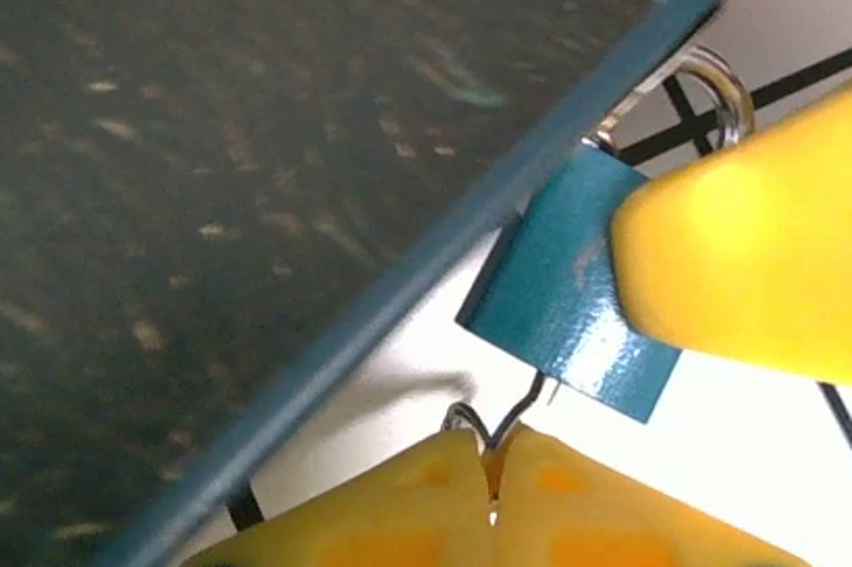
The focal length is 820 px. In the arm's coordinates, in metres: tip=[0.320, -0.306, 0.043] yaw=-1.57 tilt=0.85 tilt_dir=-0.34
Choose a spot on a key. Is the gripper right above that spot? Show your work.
Key: at (526, 403)
Where the gripper would land: (417, 474)
Gap right in the image ≈ 0.016 m
Gap up in the image ≈ 0.011 m
Image right, in the arm's axes = (cos(yaw), sin(yaw)) = (cos(-1.57), sin(-1.57)) = (0.001, -1.000)
Image up, in the arm's axes = (-sin(yaw), cos(yaw)) = (1.000, 0.001)
Move = gap right × image right + gap up × image up = 0.016 × (0.001, -1.000) + 0.011 × (1.000, 0.001) = (0.011, -0.016) m
New position = tip + move = (0.320, -0.306) + (0.011, -0.016) = (0.331, -0.322) m
Distance to move = √(0.011² + (-0.016)²) = 0.019 m
Lined up (within 0.02 m)? 0.019 < 0.02, so yes
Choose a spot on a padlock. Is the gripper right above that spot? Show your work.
Padlock: at (551, 283)
Where the gripper would land: (417, 474)
Gap right in the image ≈ 0.003 m
Gap up in the image ≈ 0.022 m
Image right, in the arm's axes = (cos(yaw), sin(yaw)) = (cos(-1.57), sin(-1.57)) = (0.001, -1.000)
Image up, in the arm's axes = (-sin(yaw), cos(yaw)) = (1.000, 0.001)
Move = gap right × image right + gap up × image up = 0.003 × (0.001, -1.000) + 0.022 × (1.000, 0.001) = (0.022, -0.003) m
New position = tip + move = (0.320, -0.306) + (0.022, -0.003) = (0.342, -0.309) m
Distance to move = √(0.022² + (-0.003)²) = 0.022 m
Lined up (within 0.02 m)? 0.022 ≥ 0.02, so no
